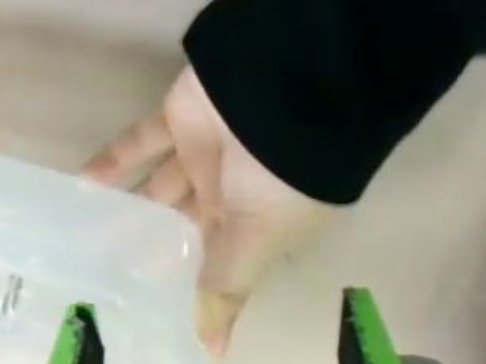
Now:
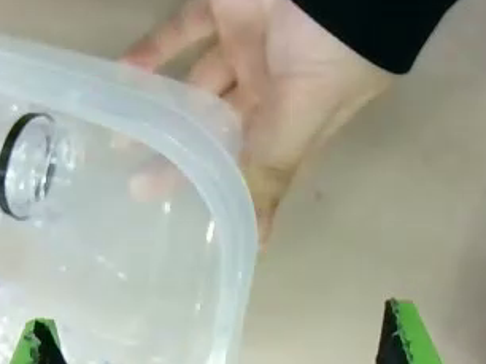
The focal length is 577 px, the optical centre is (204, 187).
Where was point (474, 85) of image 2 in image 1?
[437, 155]
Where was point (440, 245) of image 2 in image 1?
[406, 303]
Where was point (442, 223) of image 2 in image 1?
[407, 283]
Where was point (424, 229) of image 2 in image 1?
[390, 289]
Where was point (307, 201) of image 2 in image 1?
[277, 267]
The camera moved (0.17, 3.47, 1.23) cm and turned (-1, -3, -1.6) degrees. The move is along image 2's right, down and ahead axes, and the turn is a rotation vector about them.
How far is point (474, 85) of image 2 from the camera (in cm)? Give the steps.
Same point in image 1: (437, 155)
Lens distortion: too large to triangulate
Estimated depth ~ 27.6 cm
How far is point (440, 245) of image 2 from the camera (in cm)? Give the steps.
Same point in image 1: (406, 303)
Lens distortion: too large to triangulate
Estimated depth ~ 31.5 cm
